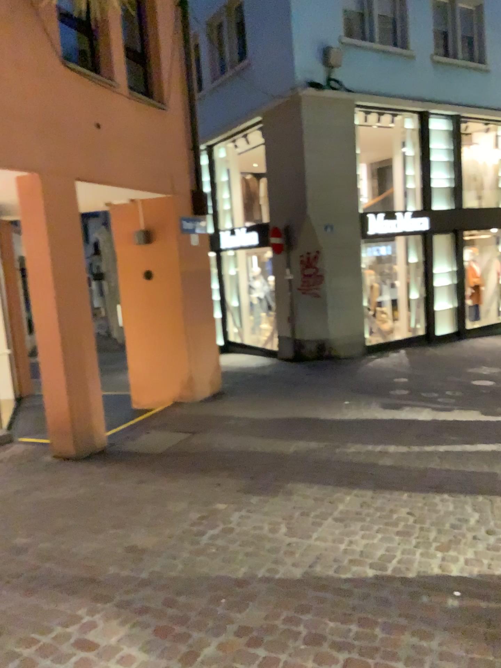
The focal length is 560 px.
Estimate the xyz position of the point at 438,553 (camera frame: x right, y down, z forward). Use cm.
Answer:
(104, 125, 307)

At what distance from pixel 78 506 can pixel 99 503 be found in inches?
5.6

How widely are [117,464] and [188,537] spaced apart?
65.9 inches

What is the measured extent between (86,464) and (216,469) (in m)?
1.17

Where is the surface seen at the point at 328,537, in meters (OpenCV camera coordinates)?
(0.47, 1.25, 3.32)

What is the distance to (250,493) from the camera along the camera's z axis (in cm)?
409

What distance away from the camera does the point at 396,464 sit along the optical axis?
4.56 m

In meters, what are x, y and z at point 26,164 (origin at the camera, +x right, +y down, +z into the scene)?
(-1.86, -1.36, 4.66)

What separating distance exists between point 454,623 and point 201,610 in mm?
1133

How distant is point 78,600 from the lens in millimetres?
2717

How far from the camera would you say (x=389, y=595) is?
267 centimetres

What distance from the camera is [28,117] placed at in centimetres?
468

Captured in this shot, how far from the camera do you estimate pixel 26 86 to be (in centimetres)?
468

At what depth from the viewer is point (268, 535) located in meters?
3.37

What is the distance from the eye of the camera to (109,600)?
8.89 feet

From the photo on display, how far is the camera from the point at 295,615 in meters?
2.54
